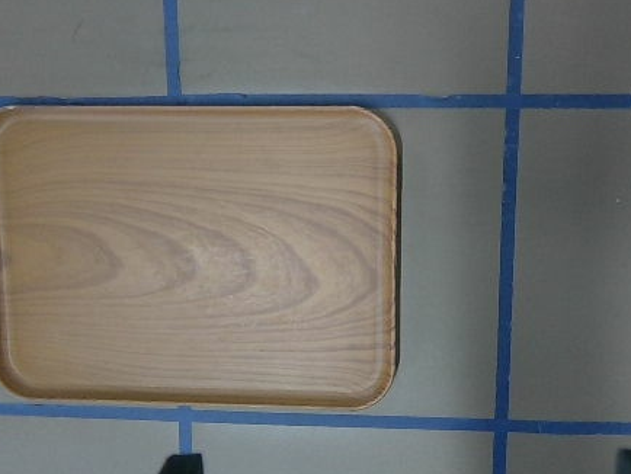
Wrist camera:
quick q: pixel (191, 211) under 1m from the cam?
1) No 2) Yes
2)
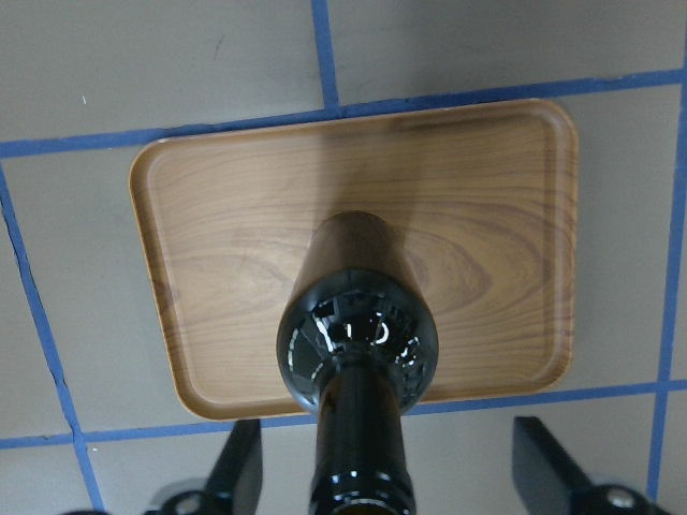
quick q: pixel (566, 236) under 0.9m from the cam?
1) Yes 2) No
1)
